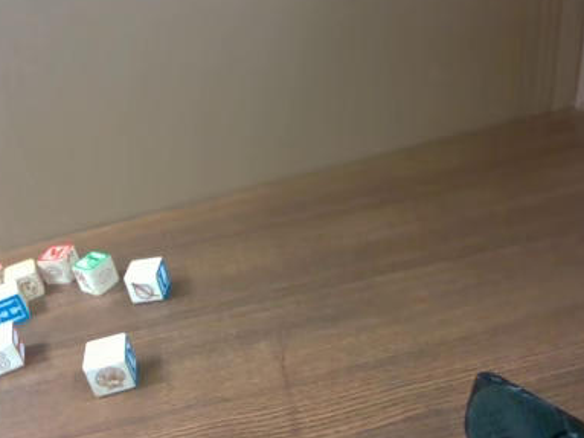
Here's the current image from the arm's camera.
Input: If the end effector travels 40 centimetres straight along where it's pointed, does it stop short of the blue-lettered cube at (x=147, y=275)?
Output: No
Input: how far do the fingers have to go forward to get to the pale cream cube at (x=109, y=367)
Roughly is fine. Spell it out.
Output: Twenty centimetres
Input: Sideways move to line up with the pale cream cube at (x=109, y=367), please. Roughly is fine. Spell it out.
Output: Left nine centimetres
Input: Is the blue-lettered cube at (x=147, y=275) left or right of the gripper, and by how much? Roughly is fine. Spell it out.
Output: Left eight centimetres
